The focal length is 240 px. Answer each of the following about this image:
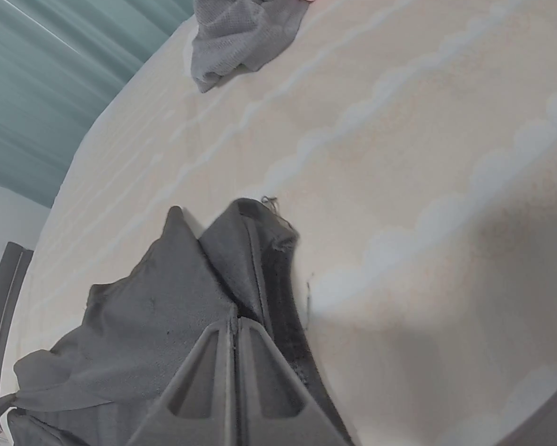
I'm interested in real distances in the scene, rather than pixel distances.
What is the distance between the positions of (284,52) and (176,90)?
22.9 cm

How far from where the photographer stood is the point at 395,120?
12.2cm

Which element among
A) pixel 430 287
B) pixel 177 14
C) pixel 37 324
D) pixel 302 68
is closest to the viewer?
pixel 430 287

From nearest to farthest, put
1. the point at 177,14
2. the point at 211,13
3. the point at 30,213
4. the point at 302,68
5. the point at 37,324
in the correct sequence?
the point at 302,68, the point at 211,13, the point at 37,324, the point at 177,14, the point at 30,213

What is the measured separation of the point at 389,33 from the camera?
14.6cm

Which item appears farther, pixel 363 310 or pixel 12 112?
pixel 12 112

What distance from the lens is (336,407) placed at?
0.089 metres

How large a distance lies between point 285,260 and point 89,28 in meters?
1.662

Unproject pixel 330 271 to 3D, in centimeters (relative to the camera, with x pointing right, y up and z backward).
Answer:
(2.4, -2.2, -11.4)

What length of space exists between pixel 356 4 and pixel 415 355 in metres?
0.272

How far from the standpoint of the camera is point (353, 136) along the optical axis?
0.133 m

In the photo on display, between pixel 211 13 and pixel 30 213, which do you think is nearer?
pixel 211 13

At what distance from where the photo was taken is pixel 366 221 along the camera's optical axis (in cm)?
11.3

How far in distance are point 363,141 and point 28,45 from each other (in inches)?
75.02

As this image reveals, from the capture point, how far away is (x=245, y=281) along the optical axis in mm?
112

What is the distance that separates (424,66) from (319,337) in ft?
0.517

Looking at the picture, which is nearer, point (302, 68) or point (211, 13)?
point (302, 68)

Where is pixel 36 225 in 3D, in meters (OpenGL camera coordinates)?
(-2.350, -0.087, -1.677)

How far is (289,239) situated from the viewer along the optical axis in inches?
4.95

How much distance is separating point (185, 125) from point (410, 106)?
0.775 ft

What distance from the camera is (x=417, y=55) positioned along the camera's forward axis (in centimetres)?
12.7

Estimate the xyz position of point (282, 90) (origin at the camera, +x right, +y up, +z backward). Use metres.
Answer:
(0.006, 0.107, -0.185)

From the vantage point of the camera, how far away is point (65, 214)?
48.8 centimetres
